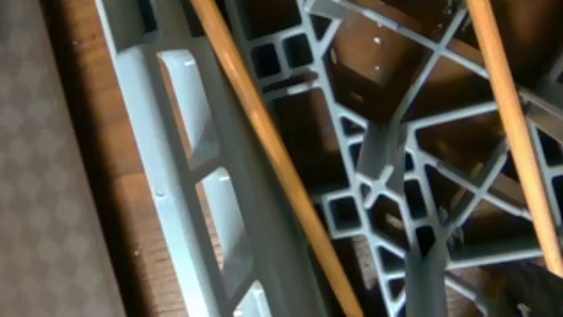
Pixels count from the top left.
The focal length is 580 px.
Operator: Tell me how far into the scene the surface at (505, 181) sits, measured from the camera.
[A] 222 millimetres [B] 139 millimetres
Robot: A
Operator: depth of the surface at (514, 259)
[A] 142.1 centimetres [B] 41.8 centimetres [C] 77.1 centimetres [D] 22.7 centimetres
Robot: D
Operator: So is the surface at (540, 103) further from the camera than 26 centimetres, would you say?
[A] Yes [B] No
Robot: B
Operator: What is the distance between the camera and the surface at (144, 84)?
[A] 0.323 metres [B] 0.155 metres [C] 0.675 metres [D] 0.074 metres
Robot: B
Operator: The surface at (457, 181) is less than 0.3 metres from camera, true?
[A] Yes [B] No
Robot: A
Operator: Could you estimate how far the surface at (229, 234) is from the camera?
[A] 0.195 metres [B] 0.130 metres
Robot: A
